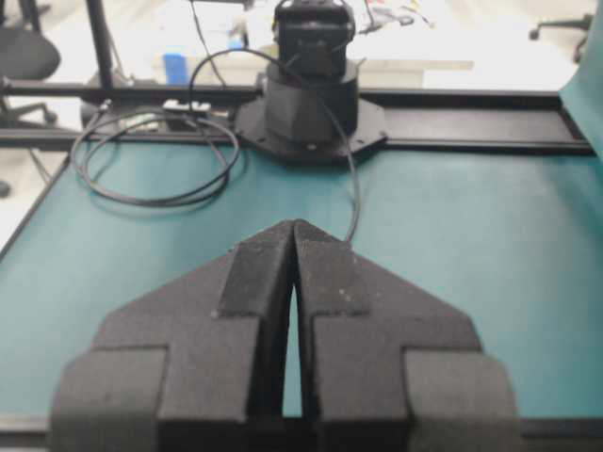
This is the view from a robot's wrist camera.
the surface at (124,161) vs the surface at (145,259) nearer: The surface at (145,259).
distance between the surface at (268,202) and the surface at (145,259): 13.4 cm.
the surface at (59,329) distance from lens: 46.3 cm.
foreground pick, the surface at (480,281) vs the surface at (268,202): The surface at (480,281).
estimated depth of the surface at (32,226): 56.8 cm.
